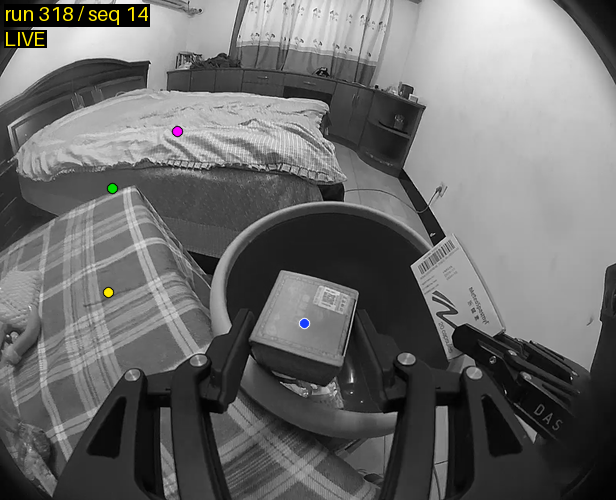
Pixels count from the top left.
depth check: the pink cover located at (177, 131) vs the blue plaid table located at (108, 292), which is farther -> pink cover
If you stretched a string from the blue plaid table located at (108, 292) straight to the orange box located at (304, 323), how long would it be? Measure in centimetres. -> 19.5
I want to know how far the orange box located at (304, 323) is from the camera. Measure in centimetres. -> 10.4
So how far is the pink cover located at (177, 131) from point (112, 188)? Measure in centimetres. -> 32.0
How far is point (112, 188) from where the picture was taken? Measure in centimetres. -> 61.4
